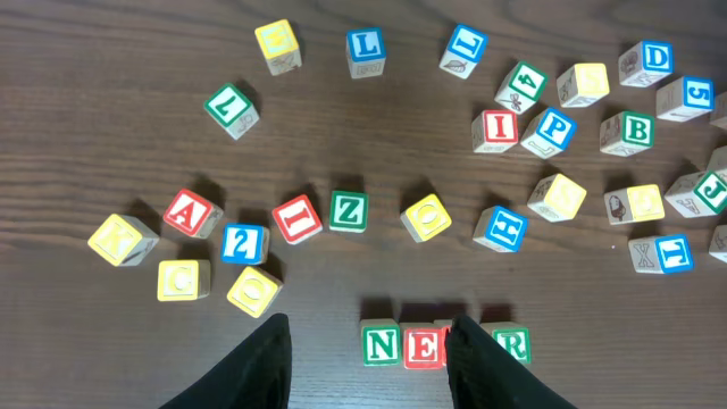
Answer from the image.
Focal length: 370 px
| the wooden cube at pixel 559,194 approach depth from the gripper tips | 0.22 meters |
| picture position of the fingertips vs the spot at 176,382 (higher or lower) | higher |
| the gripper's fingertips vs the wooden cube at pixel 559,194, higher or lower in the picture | lower |
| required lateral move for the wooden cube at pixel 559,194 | right |
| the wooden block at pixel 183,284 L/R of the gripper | left |
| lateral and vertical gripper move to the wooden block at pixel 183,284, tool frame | left 0.14 meters; down 0.11 meters |
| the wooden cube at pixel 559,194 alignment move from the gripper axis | right 0.17 meters; down 0.06 meters |
